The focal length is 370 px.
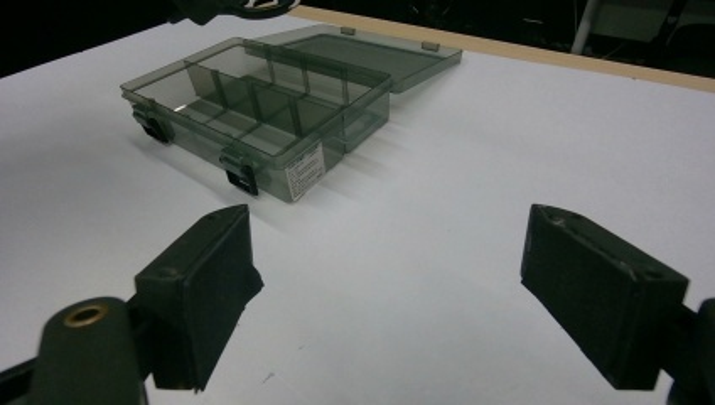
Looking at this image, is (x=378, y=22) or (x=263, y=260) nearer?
(x=263, y=260)

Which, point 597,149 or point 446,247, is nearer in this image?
point 446,247

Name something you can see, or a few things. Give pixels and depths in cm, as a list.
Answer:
- smoky grey plastic organiser box (253, 115): 32.9 cm

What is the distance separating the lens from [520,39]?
1816 mm

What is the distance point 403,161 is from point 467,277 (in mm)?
108

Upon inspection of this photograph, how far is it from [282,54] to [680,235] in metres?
0.338

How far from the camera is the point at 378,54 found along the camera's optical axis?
0.414 metres

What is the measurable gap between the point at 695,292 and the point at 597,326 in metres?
0.169

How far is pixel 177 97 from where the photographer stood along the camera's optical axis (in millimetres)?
351

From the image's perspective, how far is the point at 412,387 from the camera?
0.531 ft

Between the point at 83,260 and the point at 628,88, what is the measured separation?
44.7 cm

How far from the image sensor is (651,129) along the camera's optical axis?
11.17 inches

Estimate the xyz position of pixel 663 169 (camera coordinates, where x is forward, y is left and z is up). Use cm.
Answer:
(25.1, -21.1, 2.2)

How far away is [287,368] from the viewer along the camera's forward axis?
6.75 inches

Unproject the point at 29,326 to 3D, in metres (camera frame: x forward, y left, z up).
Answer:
(0.197, 0.177, -0.068)

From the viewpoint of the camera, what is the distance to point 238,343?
18.2 centimetres

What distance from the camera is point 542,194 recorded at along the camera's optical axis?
0.793ft

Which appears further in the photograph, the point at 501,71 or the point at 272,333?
the point at 501,71
